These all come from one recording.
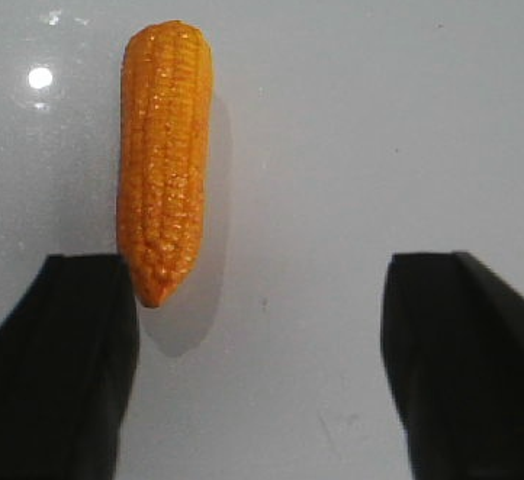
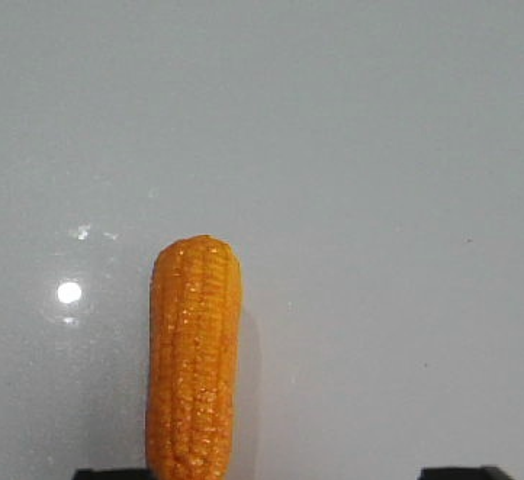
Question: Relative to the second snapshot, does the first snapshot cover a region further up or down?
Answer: Down

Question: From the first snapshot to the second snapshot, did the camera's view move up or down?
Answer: Up

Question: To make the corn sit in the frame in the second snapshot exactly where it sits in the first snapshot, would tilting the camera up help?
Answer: No

